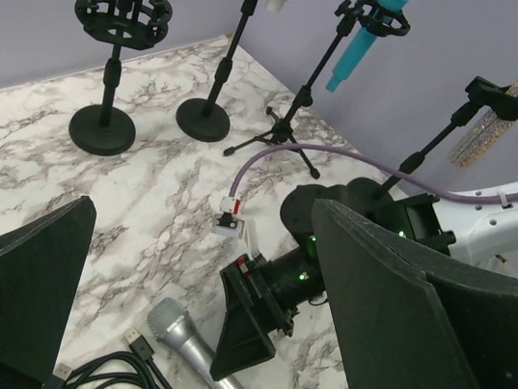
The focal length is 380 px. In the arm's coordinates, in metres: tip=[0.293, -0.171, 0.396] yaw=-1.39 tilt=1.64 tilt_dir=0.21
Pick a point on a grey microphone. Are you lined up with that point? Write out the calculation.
Grey microphone: at (171, 323)
Where the gripper would land if lowered vertically: below the picture
Gap right in the picture ≈ 0.053 m
Gap up in the picture ≈ 0.081 m
Picture right, in the arm's axes = (cos(yaw), sin(yaw)) = (cos(-1.39), sin(-1.39)) = (0.180, -0.984)
Picture up, in the arm's axes = (-sin(yaw), cos(yaw)) = (0.984, 0.180)
Move = gap right × picture right + gap up × picture up = 0.053 × (0.180, -0.984) + 0.081 × (0.984, 0.180) = (0.089, -0.038) m
Goal = tip + move = (0.293, -0.171) + (0.089, -0.038) = (0.382, -0.209) m
Distance to move = √(0.089² + (-0.038)²) = 0.097 m
Lined up (within 0.02 m)? 0.097 ≥ 0.02, so no
